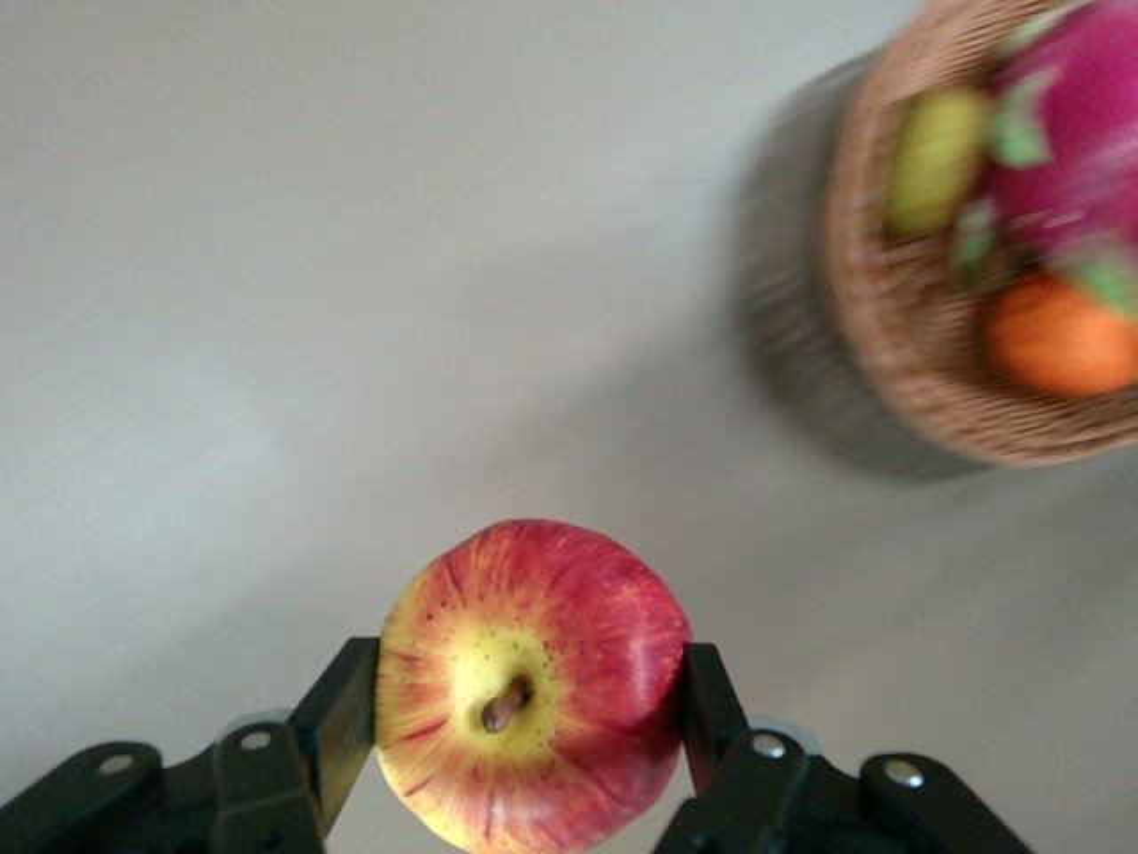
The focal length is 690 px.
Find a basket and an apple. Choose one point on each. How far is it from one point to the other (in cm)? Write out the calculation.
Basket: at (907, 321), depth ~ 36.1 cm
Apple: at (527, 680), depth ~ 13.7 cm
Offset across the image ~ 21.5 cm
Depth offset = 36.1 - 13.7 = 22.4 cm
Total distance = sqrt(offset across the image**2 + depth offset**2) = sqrt(21.5**2 + 22.4**2) = 31.0 cm
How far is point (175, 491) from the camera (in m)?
0.334
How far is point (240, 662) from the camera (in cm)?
34.8
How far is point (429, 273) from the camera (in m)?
0.344
